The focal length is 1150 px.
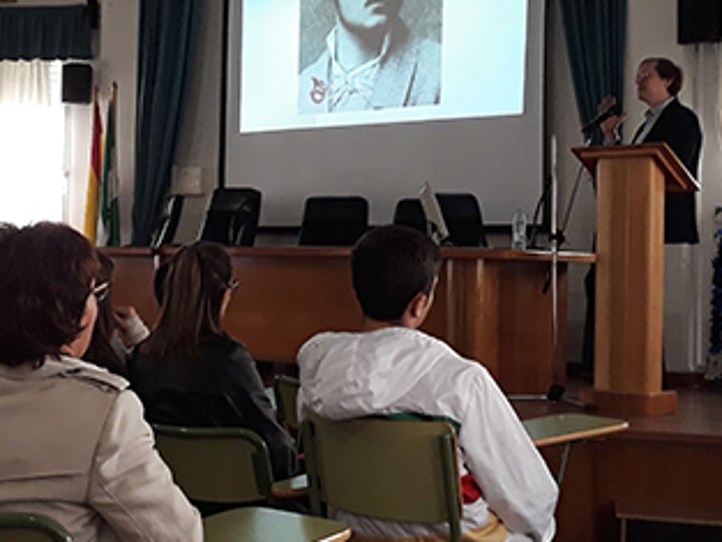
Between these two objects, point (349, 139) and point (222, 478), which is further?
point (349, 139)

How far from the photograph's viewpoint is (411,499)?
2.26 meters

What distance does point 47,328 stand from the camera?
5.58 feet

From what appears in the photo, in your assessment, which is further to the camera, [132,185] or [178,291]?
[132,185]

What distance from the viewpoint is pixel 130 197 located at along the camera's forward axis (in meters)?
9.31

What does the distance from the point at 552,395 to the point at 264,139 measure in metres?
4.00

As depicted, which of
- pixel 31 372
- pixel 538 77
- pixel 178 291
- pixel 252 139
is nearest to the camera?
pixel 31 372

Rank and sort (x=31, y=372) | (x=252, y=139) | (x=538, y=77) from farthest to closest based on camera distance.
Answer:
(x=252, y=139)
(x=538, y=77)
(x=31, y=372)

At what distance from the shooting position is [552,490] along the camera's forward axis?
7.75 feet

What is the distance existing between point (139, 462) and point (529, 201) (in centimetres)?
611

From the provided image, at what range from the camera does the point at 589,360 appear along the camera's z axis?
7.00m

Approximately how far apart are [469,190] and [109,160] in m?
3.14

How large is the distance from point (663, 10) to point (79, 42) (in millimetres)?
4824

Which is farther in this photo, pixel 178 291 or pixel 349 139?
pixel 349 139

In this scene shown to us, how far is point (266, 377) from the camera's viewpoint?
7.23 m

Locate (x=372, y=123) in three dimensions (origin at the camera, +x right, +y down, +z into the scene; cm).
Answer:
(8, -106, 824)

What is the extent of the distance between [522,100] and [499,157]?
41 centimetres

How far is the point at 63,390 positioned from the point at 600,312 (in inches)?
144

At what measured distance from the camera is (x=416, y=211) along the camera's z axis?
7664 millimetres

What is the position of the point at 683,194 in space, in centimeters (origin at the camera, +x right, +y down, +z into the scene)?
(154, -37, 568)

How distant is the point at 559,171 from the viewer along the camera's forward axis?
7.52 m

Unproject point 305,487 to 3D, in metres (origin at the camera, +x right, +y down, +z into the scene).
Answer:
(-0.12, 0.48, 2.58)

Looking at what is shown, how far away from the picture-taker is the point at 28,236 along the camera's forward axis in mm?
1753
